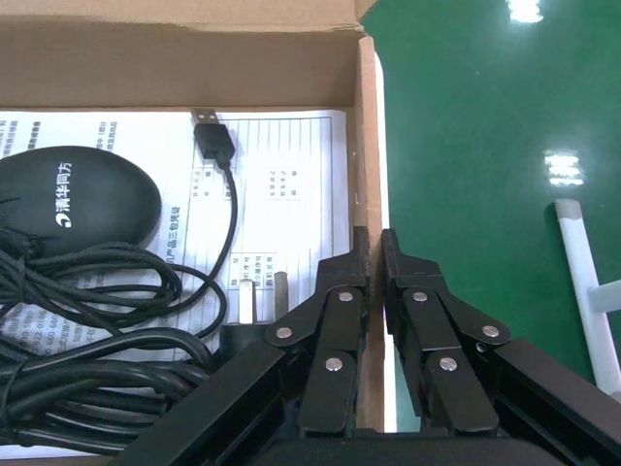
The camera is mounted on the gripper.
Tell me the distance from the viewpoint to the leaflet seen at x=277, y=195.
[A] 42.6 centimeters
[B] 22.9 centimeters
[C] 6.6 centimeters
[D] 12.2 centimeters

B

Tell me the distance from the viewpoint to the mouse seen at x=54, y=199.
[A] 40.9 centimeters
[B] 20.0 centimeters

B

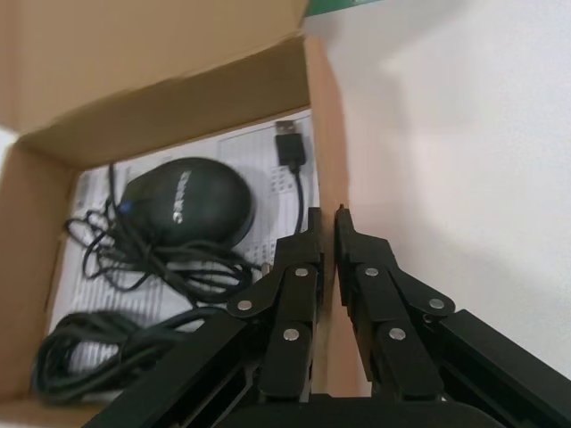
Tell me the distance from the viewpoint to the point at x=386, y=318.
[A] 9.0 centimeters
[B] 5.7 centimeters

A

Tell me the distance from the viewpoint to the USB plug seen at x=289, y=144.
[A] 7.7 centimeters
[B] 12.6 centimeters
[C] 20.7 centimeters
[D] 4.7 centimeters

C

